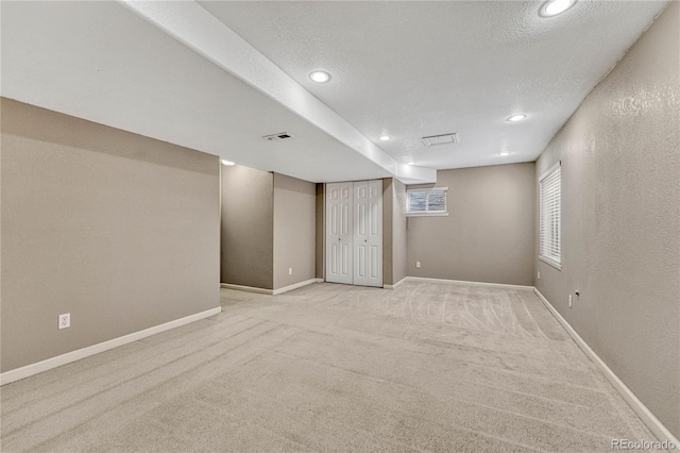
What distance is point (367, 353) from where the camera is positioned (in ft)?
9.34

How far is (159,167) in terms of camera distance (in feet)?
11.2

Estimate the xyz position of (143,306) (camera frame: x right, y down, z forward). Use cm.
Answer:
(-213, 87, 324)

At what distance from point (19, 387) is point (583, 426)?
3896 millimetres

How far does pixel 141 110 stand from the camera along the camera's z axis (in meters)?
2.53

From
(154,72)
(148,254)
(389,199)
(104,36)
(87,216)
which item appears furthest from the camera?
(389,199)

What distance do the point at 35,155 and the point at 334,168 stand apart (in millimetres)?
3463

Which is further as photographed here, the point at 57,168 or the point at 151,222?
the point at 151,222

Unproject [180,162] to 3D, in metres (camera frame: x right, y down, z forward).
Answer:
(-1.96, -0.79, 3.64)

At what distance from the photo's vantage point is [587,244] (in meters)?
2.81

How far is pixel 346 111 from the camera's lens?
3.16 meters

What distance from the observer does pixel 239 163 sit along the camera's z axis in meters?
4.58

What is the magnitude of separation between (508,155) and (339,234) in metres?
3.47

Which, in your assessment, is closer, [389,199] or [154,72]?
[154,72]

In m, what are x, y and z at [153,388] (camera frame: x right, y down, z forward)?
(-1.39, 1.21, 2.22)

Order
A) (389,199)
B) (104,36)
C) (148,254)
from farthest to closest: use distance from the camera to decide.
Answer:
(389,199) > (148,254) > (104,36)

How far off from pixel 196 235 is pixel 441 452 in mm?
3494

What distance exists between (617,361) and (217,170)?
4.61 metres

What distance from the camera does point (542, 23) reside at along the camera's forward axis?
5.99 ft

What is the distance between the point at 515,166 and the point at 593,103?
3.24 meters

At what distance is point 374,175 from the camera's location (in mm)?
5641

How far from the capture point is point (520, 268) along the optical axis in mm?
5684

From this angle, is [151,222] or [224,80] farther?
[151,222]
